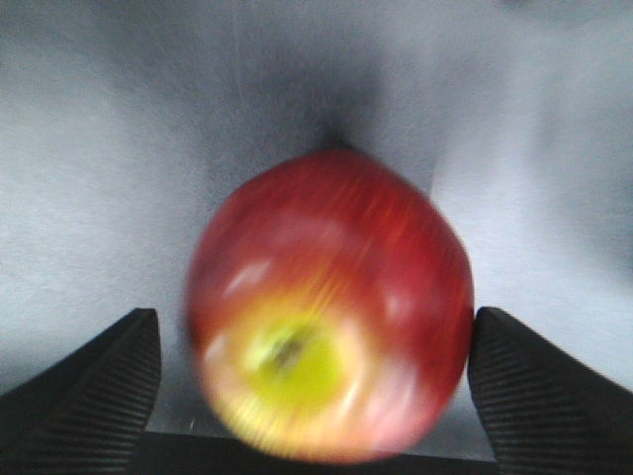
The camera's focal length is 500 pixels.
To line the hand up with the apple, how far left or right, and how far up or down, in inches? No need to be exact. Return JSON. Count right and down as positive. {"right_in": 0, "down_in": -1}
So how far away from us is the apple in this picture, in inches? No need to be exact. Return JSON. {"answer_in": 4}
